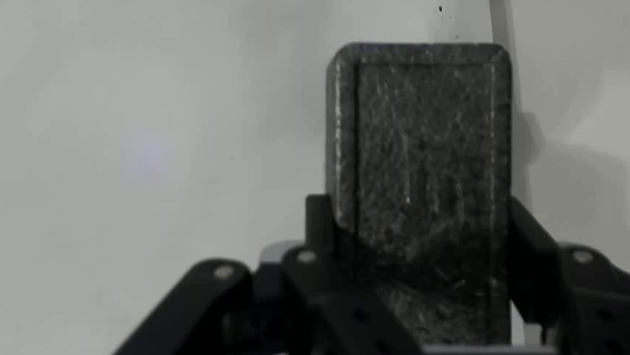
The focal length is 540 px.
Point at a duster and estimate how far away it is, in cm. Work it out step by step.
Pixel: (424, 131)
Edge pixels: (328, 194), (510, 194)
Size in pixels = 510 − 328 = 182 px
True size ≈ 5.1 cm
Distance from the camera = focal length × true size / size in pixels = 540 × 5.1 / 182 = 15.1 cm
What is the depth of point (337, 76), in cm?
15.0
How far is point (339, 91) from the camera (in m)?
0.150
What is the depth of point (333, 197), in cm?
15.2
